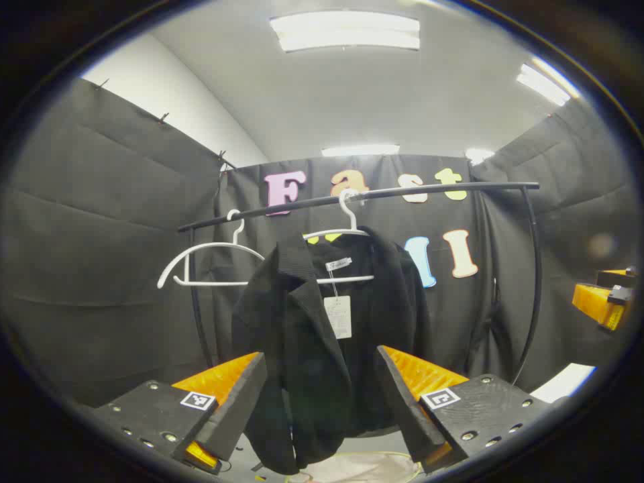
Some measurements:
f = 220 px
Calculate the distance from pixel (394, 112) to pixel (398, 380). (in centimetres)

around 281.5 centimeters

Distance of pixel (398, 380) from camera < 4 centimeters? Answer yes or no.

no

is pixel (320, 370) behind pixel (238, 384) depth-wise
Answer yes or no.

yes

